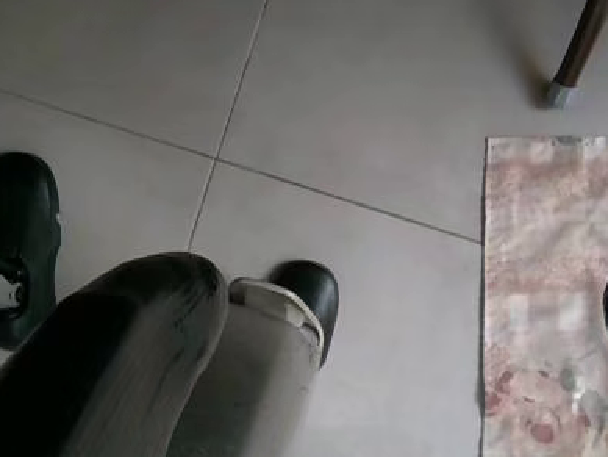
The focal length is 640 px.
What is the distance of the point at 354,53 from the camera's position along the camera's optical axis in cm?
64.4

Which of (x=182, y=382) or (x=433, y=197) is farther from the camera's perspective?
(x=433, y=197)

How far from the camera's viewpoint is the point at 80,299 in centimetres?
8.0

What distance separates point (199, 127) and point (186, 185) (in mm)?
61

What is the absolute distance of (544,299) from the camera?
2.052 feet

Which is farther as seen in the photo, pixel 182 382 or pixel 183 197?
pixel 183 197

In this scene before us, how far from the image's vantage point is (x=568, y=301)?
2.043 feet

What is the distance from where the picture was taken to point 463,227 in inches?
24.98

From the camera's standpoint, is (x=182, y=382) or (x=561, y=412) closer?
(x=182, y=382)

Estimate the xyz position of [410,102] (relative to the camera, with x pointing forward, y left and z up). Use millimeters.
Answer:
(638, -109, 129)

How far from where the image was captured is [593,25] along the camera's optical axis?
539mm

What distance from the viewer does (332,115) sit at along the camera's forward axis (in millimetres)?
647

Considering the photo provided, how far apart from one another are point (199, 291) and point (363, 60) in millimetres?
582

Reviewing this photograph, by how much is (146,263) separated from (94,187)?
2.017ft

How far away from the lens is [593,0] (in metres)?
0.529

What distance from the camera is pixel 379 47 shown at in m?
0.641

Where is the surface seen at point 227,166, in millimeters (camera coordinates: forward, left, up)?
(659, 78, 64)

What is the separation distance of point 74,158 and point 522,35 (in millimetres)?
479

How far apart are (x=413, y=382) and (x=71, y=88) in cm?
46.6

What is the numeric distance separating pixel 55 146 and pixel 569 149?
20.86 inches

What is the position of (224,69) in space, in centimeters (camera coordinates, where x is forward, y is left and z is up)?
(65.8, 8.1, 16.4)
